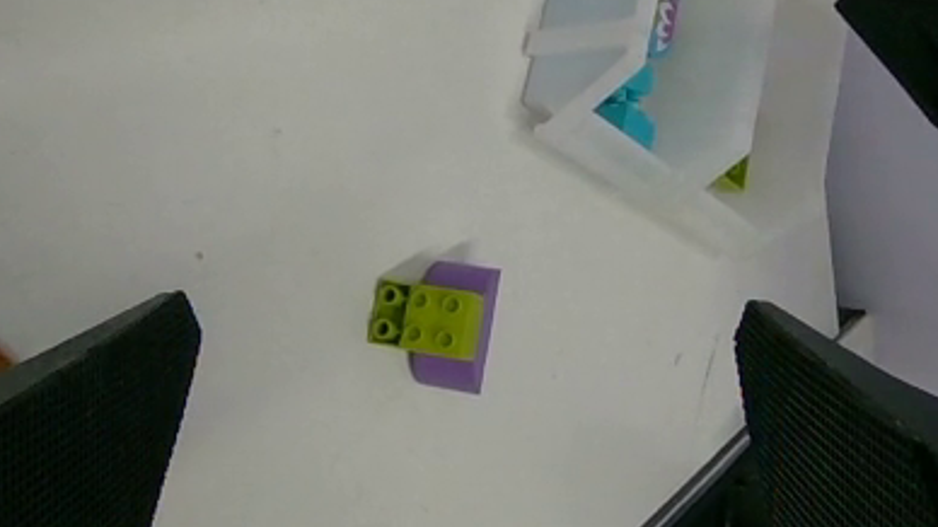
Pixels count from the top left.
**Question:** Should the TCP slide left or right to align with the lime green brick located at (424,320)? Use a full sentence.
**Answer:** For alignment with the lime green brick located at (424,320), the direction of travel is left.

**Question:** What forward advance puts the fingertips level with the lime green brick located at (424,320)? Use a full sentence.
**Answer:** Looking down the gripper's axis, the fingertips are behind the lime green brick located at (424,320) by 15.6 cm.

